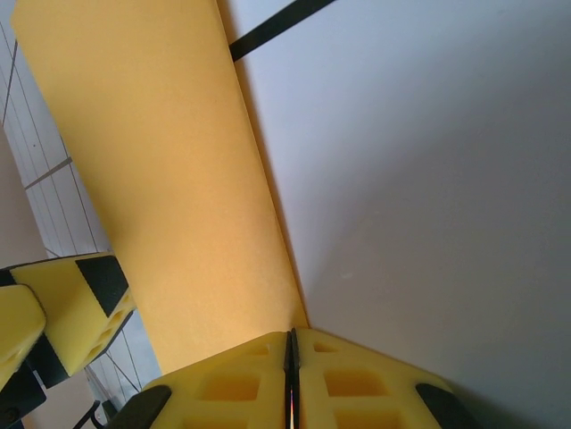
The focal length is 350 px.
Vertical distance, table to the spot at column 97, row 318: 31 millimetres
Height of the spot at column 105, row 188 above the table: 17 millimetres
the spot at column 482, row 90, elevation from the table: 0 millimetres
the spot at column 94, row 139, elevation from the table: 17 millimetres
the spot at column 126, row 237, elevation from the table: 15 millimetres
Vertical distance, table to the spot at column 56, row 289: 41 millimetres
